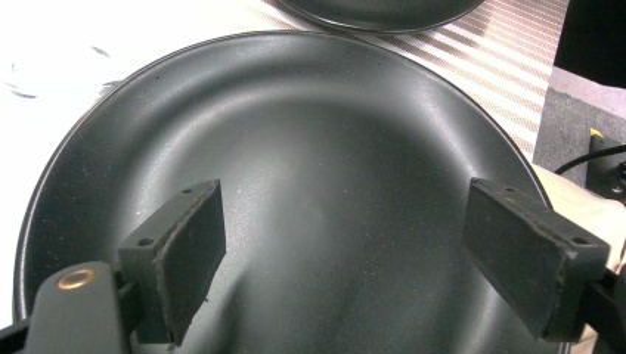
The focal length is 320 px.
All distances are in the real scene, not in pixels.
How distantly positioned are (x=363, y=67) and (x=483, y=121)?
7.3 cm

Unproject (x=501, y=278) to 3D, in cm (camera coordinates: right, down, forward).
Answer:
(4.8, 2.6, 8.2)

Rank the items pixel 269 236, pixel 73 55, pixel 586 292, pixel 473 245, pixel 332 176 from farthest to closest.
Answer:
1. pixel 73 55
2. pixel 332 176
3. pixel 269 236
4. pixel 473 245
5. pixel 586 292

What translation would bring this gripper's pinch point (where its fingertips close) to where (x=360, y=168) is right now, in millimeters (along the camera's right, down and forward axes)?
(15, -12, 51)

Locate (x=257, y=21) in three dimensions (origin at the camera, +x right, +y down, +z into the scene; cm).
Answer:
(-4.3, -12.1, 24.7)

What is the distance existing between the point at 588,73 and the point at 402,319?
4.730 feet

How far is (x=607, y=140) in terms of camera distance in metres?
1.25

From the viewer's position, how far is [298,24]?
254 mm

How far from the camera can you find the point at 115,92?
0.485 feet

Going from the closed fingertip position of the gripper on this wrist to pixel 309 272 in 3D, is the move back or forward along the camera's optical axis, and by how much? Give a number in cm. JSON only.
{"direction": "forward", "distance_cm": 2.0}

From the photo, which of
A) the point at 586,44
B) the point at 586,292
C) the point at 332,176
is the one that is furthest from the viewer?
the point at 586,44

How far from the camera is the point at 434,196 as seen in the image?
0.16 m

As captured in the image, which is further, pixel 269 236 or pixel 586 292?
pixel 269 236

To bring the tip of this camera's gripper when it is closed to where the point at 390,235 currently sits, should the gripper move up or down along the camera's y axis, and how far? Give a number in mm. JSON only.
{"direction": "down", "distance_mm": 19}

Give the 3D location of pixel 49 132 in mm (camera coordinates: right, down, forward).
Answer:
(-141, -24, 169)

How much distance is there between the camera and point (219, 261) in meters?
0.10

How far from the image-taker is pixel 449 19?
0.789 ft

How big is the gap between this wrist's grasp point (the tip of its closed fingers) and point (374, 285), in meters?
0.05

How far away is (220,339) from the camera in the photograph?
0.12 meters

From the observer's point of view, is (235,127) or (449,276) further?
(235,127)

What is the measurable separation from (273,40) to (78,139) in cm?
11.1

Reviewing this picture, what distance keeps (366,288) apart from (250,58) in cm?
13.6

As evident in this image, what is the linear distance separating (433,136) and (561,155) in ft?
4.30

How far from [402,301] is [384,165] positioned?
67mm

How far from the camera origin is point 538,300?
0.07 metres

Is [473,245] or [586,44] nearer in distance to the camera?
[473,245]

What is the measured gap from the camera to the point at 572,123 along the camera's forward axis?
128.2 cm
